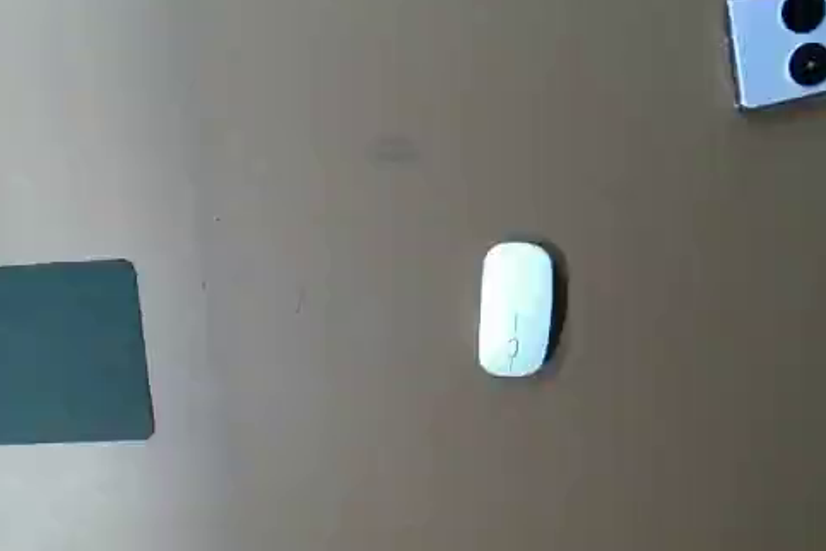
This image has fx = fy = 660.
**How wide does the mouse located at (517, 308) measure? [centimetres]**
Best guess: 5.8 cm.

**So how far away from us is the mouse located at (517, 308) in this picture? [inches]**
That's 21.4 in.

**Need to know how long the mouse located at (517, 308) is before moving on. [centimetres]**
It comes to about 11.1 cm.

